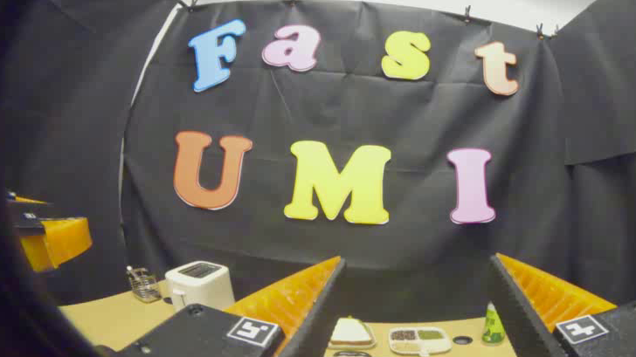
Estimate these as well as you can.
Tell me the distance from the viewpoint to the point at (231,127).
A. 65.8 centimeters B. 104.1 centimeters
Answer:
B. 104.1 centimeters
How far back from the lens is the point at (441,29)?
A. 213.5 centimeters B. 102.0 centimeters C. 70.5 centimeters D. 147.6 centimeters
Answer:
B. 102.0 centimeters
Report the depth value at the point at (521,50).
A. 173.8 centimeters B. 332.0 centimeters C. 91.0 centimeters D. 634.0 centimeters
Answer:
C. 91.0 centimeters
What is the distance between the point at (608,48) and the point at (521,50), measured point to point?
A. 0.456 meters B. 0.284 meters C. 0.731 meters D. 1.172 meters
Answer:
A. 0.456 meters
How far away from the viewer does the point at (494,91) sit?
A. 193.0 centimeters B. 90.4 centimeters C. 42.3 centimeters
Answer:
B. 90.4 centimeters
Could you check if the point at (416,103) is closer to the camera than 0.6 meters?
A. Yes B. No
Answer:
B. No
